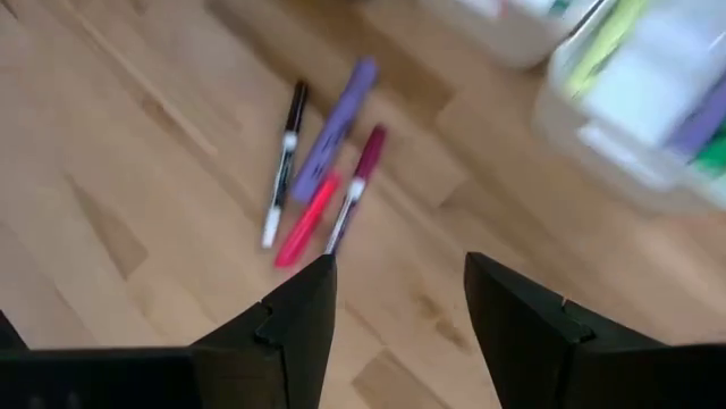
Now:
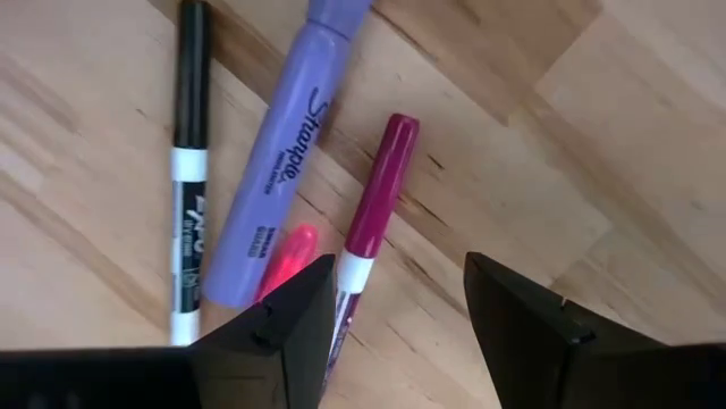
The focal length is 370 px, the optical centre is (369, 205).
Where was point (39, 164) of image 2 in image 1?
[217, 142]
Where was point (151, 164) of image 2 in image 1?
[270, 143]
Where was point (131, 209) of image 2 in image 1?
[255, 163]
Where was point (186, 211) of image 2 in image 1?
[285, 161]
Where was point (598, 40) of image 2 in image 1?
[459, 103]
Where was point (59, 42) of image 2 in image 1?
[241, 93]
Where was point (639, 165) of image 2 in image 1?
[478, 151]
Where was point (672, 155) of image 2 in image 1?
[490, 147]
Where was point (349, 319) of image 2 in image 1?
[350, 213]
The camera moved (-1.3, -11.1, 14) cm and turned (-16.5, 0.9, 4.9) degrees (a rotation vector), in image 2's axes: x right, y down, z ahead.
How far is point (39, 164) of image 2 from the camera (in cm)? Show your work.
In image 1: (217, 142)
Lens distortion: small
With the camera's turn undone = (217, 142) rotated by (16.5, -0.9, -4.9) degrees = (185, 38)
Parallax in x = 185 - 39 = 146 px
Pixels from centre = 185 - 369 = -184 px
Depth = (focal length * move right - pixels from centre * move ahead) / parallax = (370 * (-1.3) - (-184) * 14) / 146 = (-481 - (-2576)) / 146 = 2095 / 146 = 14.3 cm
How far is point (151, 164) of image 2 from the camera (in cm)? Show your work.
In image 1: (270, 143)
Lens distortion: small
With the camera's turn undone = (270, 143) rotated by (16.5, -0.9, -4.9) degrees = (244, 34)
Parallax in y = 34 - 164 = -130 px
Pixels from centre = 34 - 205 = -171 px
Depth = (focal length * move down - pixels from centre * move ahead) / parallax = (370 * (-11.1) - (-171) * 14) / (-130) = (-4107 - (-2394)) / (-130) = -1713 / (-130) = 13.2 cm
